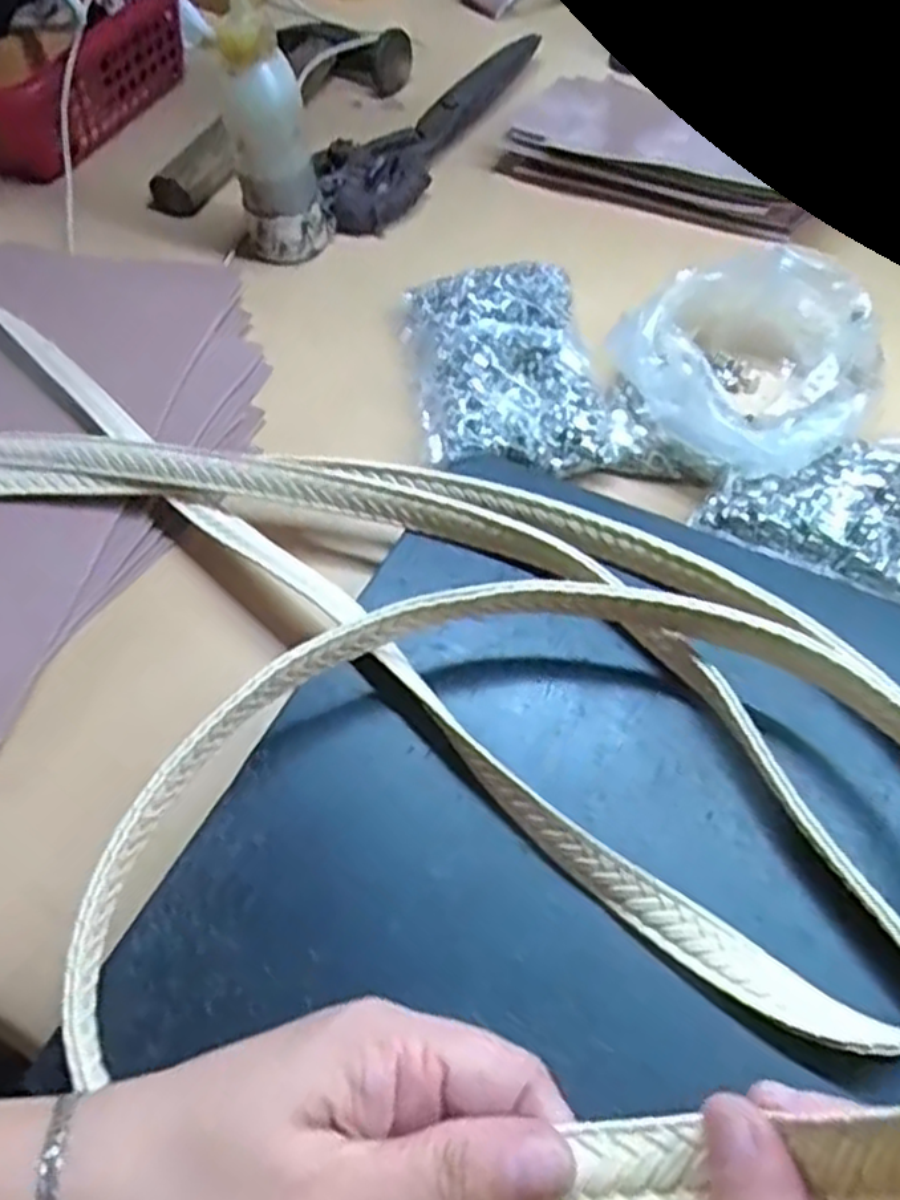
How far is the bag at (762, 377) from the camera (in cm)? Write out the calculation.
Edges: (611, 361), (883, 361)
Actual span across the line of sight ≈ 12.9 cm
Span in the image = 883 - 611 = 272 px
Focal length ≈ 920 px
Distance from the camera = focal length · actual span / span in the image = 920 · 12.9 / 272 = 43.6 cm
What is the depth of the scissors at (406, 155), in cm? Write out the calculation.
Edges: (313, 170), (540, 43)
Actual span across the line of sight ≈ 17.0 cm
Span in the image = √((540 - 313)² + (170 - 43)²) = 260 px
Distance from the camera = focal length · actual span / span in the image = 920 · 17.0 / 260 = 60.2 cm
